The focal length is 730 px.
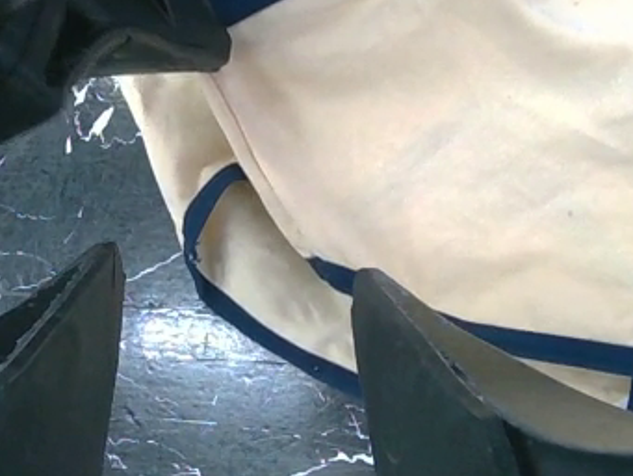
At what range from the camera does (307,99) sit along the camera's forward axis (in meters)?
0.23

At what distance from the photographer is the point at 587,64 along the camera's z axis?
0.22 metres

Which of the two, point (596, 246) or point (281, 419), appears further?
point (281, 419)

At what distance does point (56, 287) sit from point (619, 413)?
0.09 metres

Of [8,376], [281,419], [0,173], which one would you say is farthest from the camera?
[0,173]

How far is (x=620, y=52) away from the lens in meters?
0.21

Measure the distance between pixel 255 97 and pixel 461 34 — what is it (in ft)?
0.22

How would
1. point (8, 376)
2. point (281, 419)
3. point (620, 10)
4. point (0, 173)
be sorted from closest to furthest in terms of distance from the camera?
point (8, 376), point (620, 10), point (281, 419), point (0, 173)

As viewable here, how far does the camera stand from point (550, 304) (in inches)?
8.98

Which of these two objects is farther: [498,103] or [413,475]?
[498,103]

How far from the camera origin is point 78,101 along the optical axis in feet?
0.90

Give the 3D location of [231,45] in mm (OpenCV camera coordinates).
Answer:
(-28, -64, 236)

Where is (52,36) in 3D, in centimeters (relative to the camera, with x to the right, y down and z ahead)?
(-4.6, -3.5, 12.1)

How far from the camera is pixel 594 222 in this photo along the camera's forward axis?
22.4 cm

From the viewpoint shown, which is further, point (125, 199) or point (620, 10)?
point (125, 199)

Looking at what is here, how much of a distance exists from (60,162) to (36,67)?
0.16 m

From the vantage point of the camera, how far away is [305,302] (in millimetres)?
246

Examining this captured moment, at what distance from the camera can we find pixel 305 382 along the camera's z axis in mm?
249

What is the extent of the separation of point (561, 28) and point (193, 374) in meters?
0.16

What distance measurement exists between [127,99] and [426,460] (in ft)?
0.67

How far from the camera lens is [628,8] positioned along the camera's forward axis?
214 millimetres

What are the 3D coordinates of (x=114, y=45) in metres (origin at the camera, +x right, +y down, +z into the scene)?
(-0.044, -0.042, 0.154)

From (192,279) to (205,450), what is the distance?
0.06m
